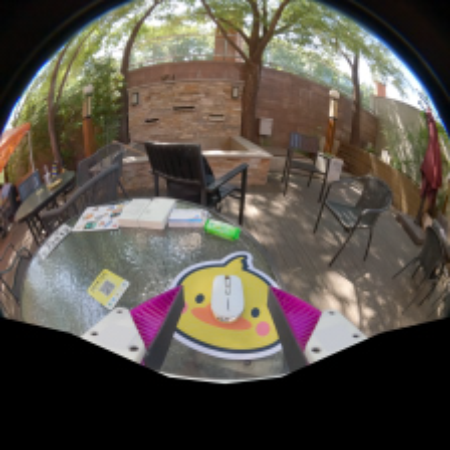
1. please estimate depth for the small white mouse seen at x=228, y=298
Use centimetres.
Its depth is about 28.1 centimetres.
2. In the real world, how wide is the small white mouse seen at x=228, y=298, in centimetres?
Close to 5.1 centimetres.
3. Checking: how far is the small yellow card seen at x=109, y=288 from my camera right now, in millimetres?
It's about 292 millimetres away.
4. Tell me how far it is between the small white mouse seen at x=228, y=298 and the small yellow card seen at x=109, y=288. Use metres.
I get 0.249 metres.
